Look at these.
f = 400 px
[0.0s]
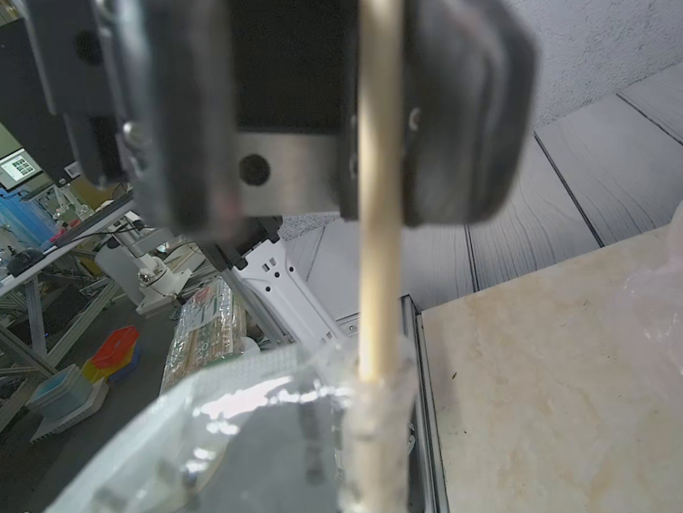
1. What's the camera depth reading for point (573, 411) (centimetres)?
Maybe 47.2 centimeters.
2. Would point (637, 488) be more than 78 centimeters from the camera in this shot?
no
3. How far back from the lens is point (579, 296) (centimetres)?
Close to 59.4 centimeters.
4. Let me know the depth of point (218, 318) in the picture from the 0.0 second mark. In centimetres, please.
About 84.9 centimeters from the camera.
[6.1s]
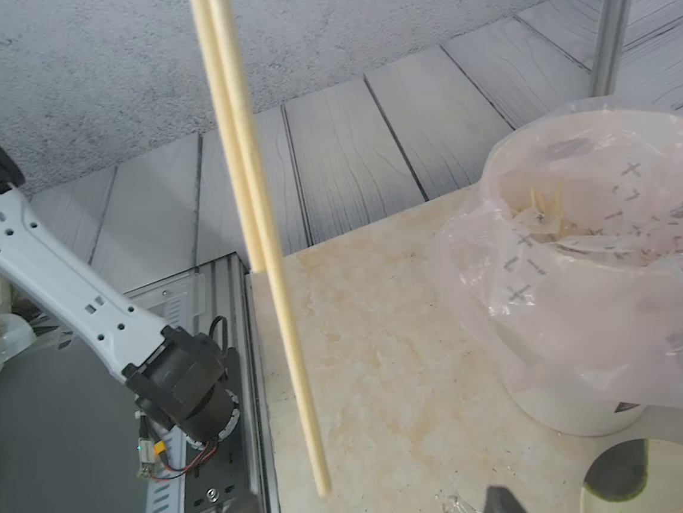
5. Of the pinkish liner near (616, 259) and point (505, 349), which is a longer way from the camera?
I'd go with point (505, 349).
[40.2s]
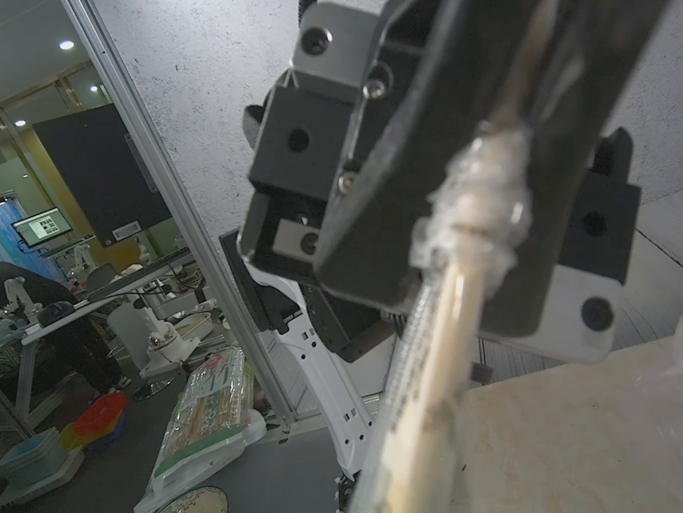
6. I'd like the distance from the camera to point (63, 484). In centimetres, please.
Roughly 212.6 centimeters.
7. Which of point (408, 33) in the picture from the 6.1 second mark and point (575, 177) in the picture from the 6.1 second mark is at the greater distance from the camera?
Point (408, 33) in the picture from the 6.1 second mark is further away.
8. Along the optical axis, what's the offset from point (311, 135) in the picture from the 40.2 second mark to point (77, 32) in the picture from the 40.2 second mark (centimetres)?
Around 53.3 centimeters deeper.
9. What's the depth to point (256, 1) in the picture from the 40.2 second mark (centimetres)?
It's about 59.7 centimeters away.
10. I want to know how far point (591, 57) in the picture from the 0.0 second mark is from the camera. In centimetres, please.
I'd estimate 55.2 centimeters.
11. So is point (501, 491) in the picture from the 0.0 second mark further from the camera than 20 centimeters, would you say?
yes
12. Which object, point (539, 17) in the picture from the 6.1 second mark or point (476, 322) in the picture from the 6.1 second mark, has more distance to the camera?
Point (539, 17) in the picture from the 6.1 second mark, I'd say.
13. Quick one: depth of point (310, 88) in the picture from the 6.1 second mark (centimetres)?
Roughly 59.2 centimeters.
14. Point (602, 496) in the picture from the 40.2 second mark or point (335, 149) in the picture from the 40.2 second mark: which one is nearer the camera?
Pretty sure it's point (335, 149) in the picture from the 40.2 second mark.
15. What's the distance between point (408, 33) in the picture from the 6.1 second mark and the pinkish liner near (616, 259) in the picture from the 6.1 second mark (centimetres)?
That's roughly 45.5 centimeters.
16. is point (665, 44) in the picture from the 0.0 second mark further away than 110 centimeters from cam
no
